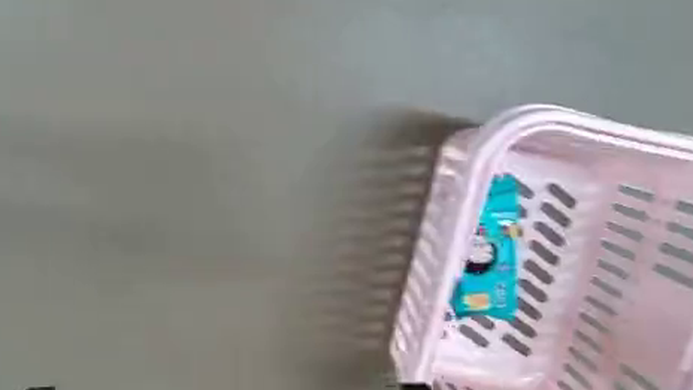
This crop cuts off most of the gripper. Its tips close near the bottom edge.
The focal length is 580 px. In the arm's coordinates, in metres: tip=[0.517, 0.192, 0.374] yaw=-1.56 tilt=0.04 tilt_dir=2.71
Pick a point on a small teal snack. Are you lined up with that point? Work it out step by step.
Small teal snack: pixel (487, 253)
Where the gripper would land: (265, 185)
Gap right in the image ≈ 0.188 m
Gap up in the image ≈ -0.055 m
Image right, in the arm's axes = (cos(yaw), sin(yaw)) = (cos(-1.56), sin(-1.56)) = (0.011, -1.000)
Image up, in the arm's axes = (-sin(yaw), cos(yaw)) = (1.000, 0.011)
Move = gap right × image right + gap up × image up = 0.188 × (0.011, -1.000) + (-0.055) × (1.000, 0.011) = (-0.053, -0.189) m
Target = tip + move = (0.517, 0.192) + (-0.053, -0.189) = (0.464, 0.003) m
Distance to move = √((-0.053)² + (-0.189)²) = 0.196 m
Lined up (within 0.02 m)? 0.196 ≥ 0.02, so no
